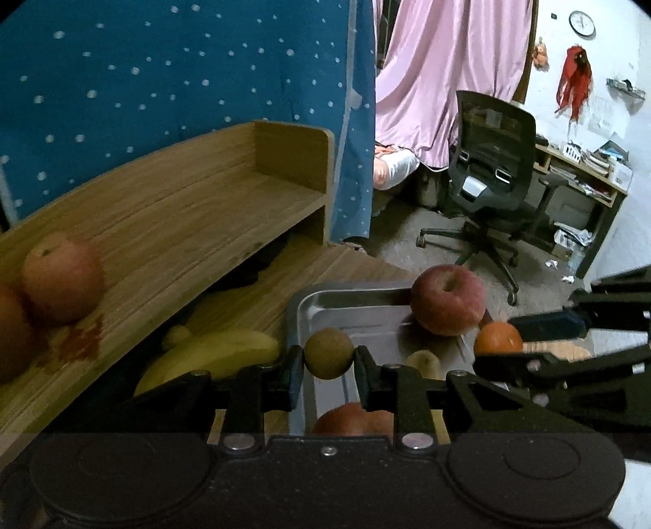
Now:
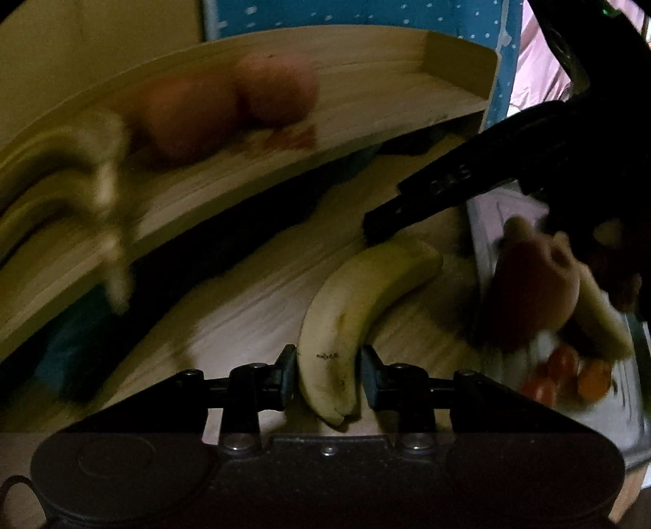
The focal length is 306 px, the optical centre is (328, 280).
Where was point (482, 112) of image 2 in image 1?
[322, 209]
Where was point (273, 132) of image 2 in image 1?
[69, 332]
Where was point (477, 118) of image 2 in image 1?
[319, 216]
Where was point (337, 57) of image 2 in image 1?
[140, 199]
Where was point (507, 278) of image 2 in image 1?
hidden
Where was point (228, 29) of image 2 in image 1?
[24, 206]
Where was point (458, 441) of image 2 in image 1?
on the gripper
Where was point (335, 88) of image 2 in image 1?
[142, 239]
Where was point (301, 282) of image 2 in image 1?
hidden
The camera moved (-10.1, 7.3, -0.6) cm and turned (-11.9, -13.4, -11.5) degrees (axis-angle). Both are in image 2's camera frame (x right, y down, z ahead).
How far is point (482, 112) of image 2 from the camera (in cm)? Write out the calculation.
Same point in image 1: (322, 209)
Lens distortion: too large to triangulate
Depth by eye ≈ 30.6 cm
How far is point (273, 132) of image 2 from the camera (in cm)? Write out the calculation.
Same point in image 1: (69, 332)
Lens distortion: too large to triangulate
Depth by eye ≈ 19.8 cm
